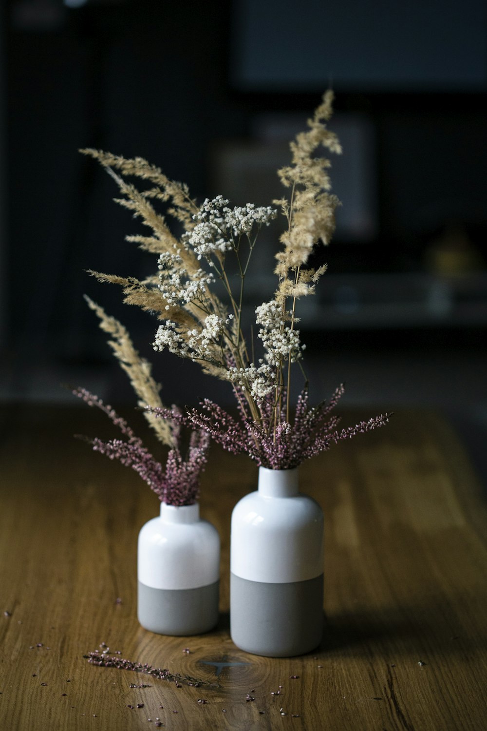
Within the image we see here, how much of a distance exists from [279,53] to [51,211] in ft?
6.51

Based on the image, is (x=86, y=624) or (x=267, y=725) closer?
(x=267, y=725)

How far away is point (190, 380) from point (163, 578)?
1.33 m

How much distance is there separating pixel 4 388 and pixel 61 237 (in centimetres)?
141

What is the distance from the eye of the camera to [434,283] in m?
5.39

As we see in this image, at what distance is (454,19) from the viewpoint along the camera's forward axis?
18.6ft

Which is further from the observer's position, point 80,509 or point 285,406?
point 80,509

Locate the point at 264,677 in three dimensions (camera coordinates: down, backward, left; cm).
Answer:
(36, -92, -2)

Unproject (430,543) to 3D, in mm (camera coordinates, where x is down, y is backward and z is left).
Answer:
(299, -1340, -315)

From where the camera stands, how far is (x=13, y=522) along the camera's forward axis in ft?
4.59

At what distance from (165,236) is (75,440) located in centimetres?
101

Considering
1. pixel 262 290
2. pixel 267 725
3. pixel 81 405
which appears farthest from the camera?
pixel 262 290

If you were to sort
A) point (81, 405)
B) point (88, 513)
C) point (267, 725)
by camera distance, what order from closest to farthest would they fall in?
point (267, 725)
point (88, 513)
point (81, 405)

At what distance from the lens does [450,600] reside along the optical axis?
1.14 meters

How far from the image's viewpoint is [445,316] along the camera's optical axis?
5.32 metres

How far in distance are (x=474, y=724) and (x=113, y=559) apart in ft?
2.03

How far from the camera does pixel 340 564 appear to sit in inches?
49.6

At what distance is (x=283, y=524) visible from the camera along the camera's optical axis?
0.93 meters

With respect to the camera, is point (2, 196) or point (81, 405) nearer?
point (81, 405)

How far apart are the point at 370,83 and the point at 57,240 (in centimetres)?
253

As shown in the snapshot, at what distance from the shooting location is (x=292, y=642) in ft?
3.15

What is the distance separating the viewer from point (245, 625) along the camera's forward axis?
38.0 inches

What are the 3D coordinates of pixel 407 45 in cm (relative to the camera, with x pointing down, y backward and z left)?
(-229, -571, -117)
